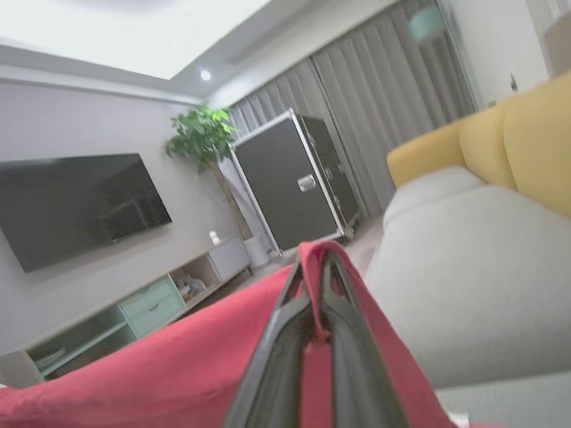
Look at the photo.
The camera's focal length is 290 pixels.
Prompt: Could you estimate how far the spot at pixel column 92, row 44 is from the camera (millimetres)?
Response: approx. 2526 millimetres

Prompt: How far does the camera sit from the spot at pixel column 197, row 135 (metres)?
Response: approx. 3.257 metres

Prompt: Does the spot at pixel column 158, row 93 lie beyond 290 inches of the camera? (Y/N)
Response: N

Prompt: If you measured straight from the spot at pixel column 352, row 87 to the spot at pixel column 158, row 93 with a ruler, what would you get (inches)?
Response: approx. 85.6 inches

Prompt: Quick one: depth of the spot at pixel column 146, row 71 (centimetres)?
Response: approx. 310.8 centimetres

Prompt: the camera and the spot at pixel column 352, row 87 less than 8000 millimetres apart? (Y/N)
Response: Y

